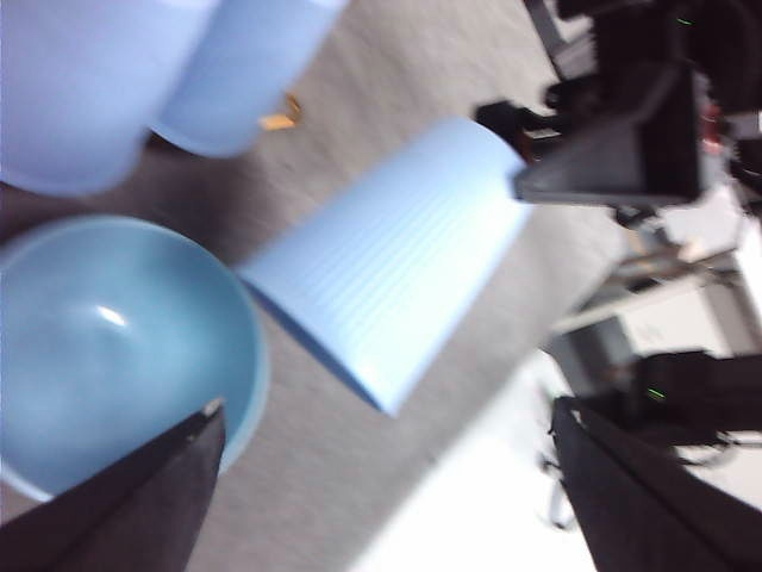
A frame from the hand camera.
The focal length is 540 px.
I need the distance from the fingertips to the bowl located at [131, 328]. Measure in centimetres. Just the number.
=> 19.1
